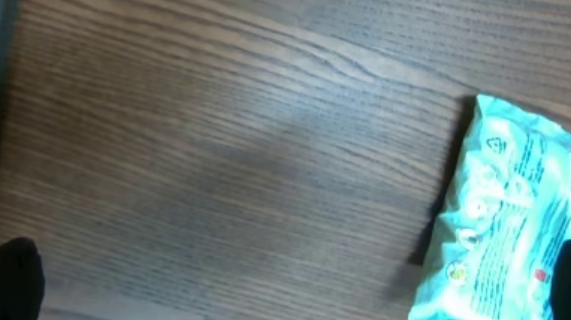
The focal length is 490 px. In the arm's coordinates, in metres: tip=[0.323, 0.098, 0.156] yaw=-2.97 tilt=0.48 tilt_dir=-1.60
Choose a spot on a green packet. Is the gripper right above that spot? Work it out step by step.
Green packet: at (529, 174)
Going straight down, the gripper lands at: (256, 161)
Gap right in the image: about 0.139 m
Gap up in the image: about -0.004 m
Image right, in the arm's axes = (cos(yaw), sin(yaw)) = (cos(-2.97), sin(-2.97)) = (-0.985, -0.171)
Image up, in the arm's axes = (-sin(yaw), cos(yaw)) = (0.171, -0.985)
Move = gap right * image right + gap up * image up = 0.139 * (-0.985, -0.171) + (-0.004) * (0.171, -0.985) = (-0.138, -0.020) m
New position = tip + move = (0.323, 0.098) + (-0.138, -0.020) = (0.185, 0.078) m
Distance to move = sqrt((-0.138)^2 + (-0.020)^2) = 0.139 m
Lined up (within 0.02 m)? 0.139 >= 0.02, so no
